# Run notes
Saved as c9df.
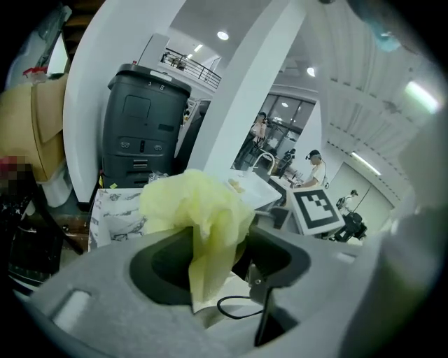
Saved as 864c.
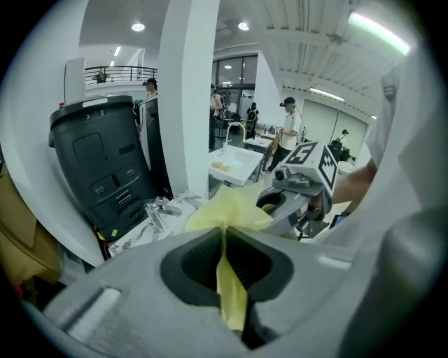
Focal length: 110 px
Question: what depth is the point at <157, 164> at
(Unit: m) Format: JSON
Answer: {"result_m": 1.0}

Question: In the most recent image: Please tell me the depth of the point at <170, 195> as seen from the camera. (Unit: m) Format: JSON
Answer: {"result_m": 1.1}

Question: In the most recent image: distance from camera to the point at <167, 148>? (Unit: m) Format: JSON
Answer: {"result_m": 0.6}

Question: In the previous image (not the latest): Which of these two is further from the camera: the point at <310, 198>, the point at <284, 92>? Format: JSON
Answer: {"result": "point at <284, 92>"}

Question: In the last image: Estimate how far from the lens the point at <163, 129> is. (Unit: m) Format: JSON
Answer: {"result_m": 0.6}

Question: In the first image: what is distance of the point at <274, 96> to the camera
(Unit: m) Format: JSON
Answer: {"result_m": 5.2}

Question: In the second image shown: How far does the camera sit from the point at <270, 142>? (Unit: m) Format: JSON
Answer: {"result_m": 2.1}

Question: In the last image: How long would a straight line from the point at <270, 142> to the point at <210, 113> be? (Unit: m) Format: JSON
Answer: {"result_m": 1.4}

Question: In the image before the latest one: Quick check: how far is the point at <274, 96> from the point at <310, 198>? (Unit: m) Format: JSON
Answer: {"result_m": 7.7}

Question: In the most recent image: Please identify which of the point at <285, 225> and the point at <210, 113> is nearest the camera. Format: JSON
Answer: {"result": "point at <285, 225>"}

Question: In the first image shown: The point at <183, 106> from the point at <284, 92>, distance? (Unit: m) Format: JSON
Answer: {"result_m": 6.5}

